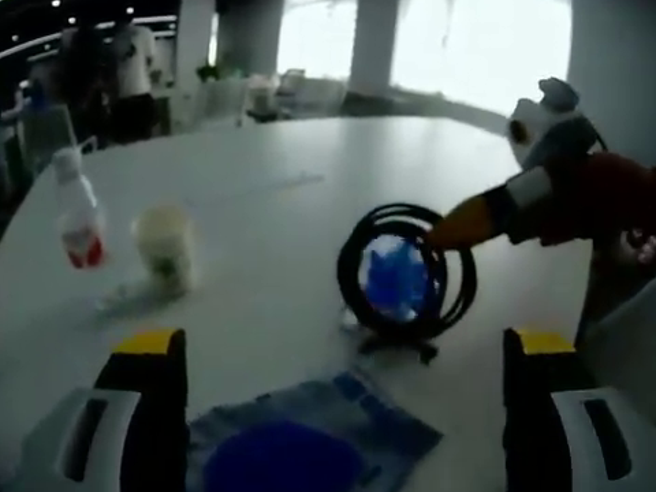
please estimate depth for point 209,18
12.7 feet.
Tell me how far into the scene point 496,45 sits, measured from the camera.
5.2 feet.
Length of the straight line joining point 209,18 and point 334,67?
10.6 feet.
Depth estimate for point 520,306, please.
1.0 feet.
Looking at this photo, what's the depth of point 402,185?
2.0 feet.
